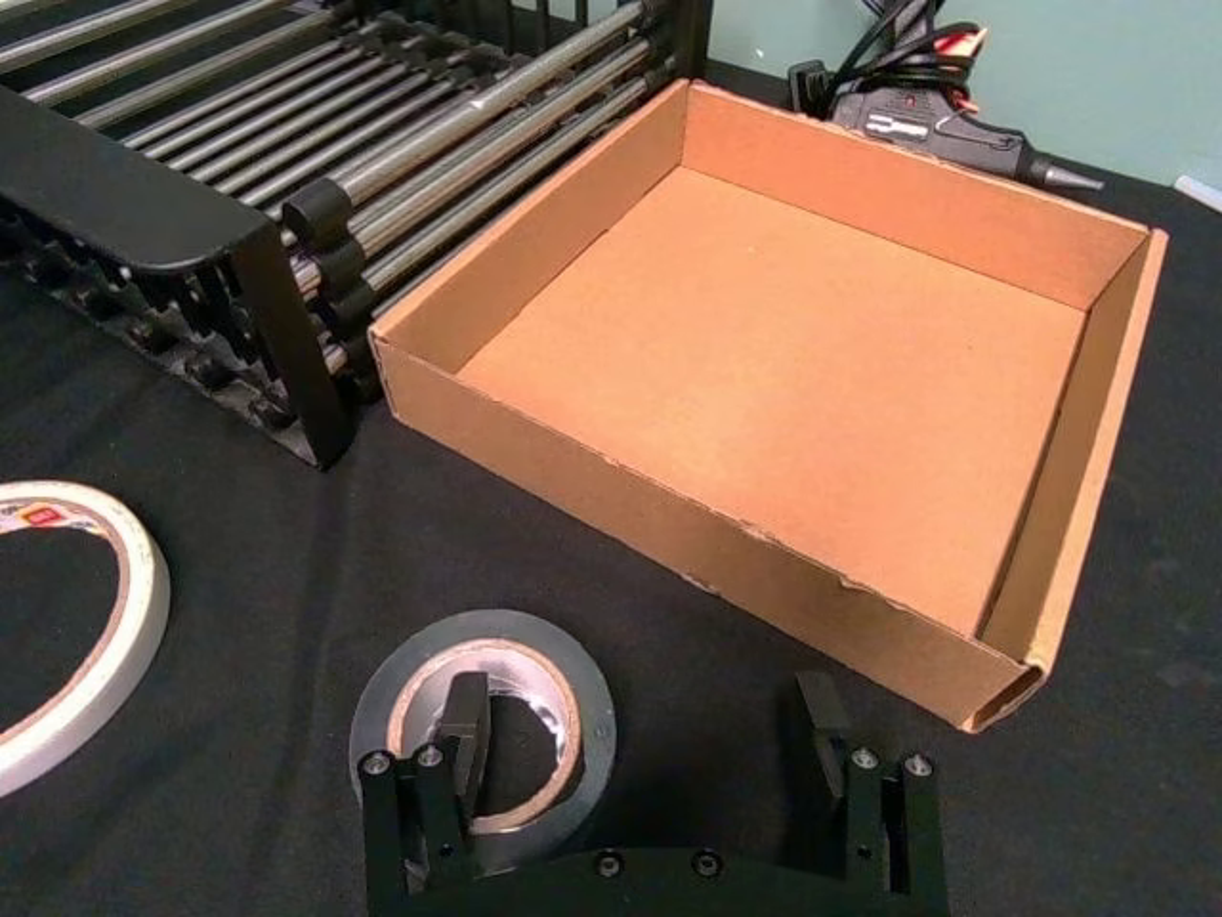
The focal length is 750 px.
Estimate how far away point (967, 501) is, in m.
0.242
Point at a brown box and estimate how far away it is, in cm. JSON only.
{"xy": [816, 362], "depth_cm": 28.1}
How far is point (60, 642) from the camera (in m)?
0.206
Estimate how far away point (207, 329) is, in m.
0.249
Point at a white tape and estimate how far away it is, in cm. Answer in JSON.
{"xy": [111, 669], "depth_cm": 18.9}
